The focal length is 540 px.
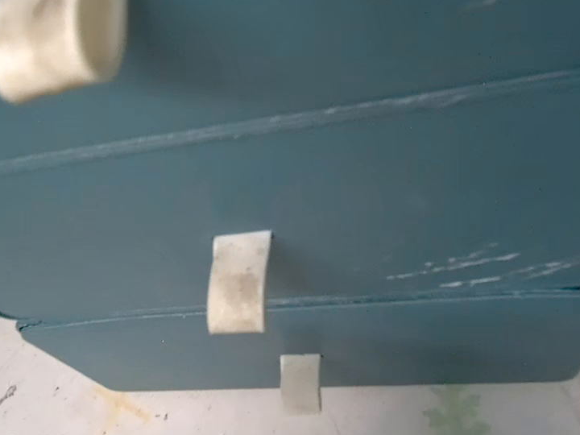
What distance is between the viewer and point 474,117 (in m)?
0.10

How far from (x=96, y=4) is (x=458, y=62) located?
0.05 metres

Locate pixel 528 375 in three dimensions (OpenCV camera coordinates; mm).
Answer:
(81, 50, 202)

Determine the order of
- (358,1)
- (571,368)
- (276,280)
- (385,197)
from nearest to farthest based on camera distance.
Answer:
(358,1)
(385,197)
(276,280)
(571,368)

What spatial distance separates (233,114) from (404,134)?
1.22 inches

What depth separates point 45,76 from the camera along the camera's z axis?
0.06 metres

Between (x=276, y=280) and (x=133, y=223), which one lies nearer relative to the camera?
(x=133, y=223)

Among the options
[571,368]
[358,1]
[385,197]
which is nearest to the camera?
[358,1]

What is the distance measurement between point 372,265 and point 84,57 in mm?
97

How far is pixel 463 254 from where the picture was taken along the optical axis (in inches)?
5.31

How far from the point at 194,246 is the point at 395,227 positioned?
0.05m

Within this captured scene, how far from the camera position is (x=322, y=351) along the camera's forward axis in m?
0.19

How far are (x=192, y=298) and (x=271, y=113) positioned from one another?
80mm

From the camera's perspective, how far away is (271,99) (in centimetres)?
9.0

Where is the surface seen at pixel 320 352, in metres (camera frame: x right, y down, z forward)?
(0.009, 0.041, 0.189)

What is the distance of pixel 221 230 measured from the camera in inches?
4.98

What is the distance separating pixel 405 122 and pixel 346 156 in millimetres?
13

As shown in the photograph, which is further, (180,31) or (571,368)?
(571,368)

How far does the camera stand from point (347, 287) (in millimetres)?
151

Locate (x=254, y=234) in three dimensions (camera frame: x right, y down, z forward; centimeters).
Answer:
(-0.9, 0.3, 12.7)

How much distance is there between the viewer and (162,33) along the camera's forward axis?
79 millimetres

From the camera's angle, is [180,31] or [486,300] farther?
[486,300]

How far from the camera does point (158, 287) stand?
153mm
